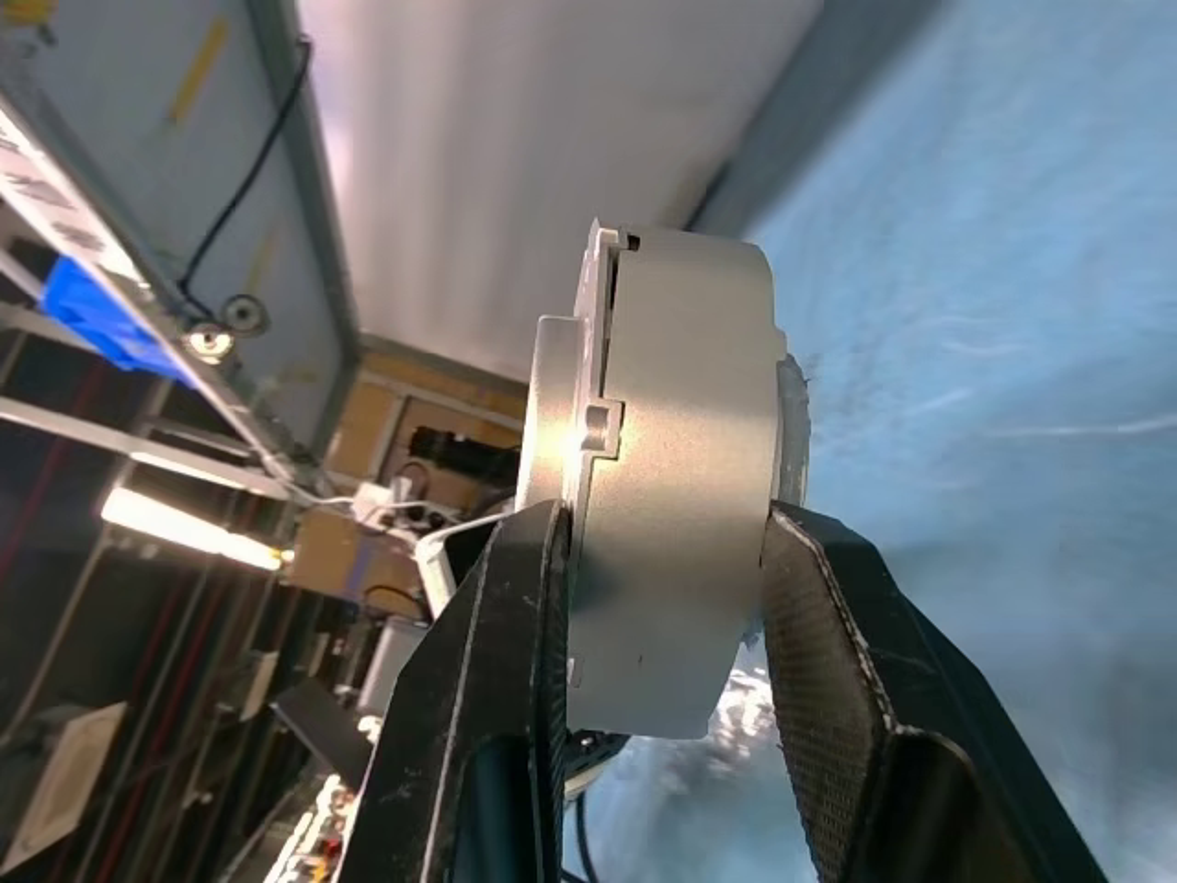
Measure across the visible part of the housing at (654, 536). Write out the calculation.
Physical size ≈ 7.7 cm
Opposite edges: (629, 734), (693, 234)
Size in pixels = √((693 − 629)² + (734 − 234)²) = 504 px
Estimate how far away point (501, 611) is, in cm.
7.3
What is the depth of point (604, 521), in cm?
9.4
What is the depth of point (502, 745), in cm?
6.2
